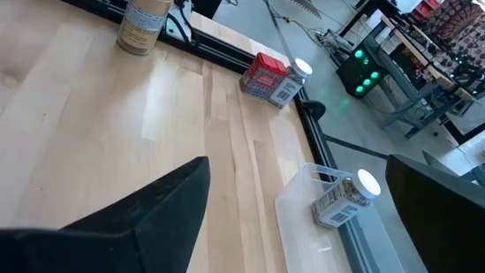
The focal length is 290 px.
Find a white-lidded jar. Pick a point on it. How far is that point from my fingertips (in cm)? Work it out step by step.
Where the fingertips would meet: pixel (295, 174), depth ≈ 10.9 cm
White-lidded jar: pixel (345, 198), depth ≈ 41.9 cm
Forward = object depth - fingertip depth = 41.9 - 10.9 = 31.0 cm
Right of the fingertips ≈ 10.3 cm
Down from the fingertips ≈ 8.8 cm
Distance = √(forward² + right² + down²) = √(31.0² + 10.3² + 8.8²) = 33.8 cm
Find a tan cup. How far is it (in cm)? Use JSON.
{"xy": [147, 8], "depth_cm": 43.6}
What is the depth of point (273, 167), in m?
0.498
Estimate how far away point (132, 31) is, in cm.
45.8
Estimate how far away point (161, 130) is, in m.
0.412
